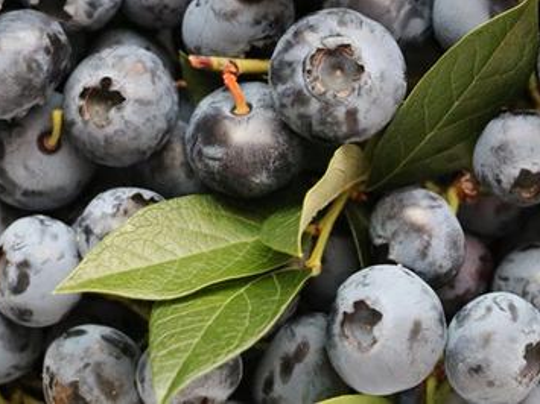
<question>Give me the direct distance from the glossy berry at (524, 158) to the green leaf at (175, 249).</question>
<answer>4.5 centimeters</answer>
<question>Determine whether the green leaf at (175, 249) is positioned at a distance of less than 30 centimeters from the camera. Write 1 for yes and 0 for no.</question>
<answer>1</answer>
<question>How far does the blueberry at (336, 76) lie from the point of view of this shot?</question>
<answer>24.7 centimeters</answer>
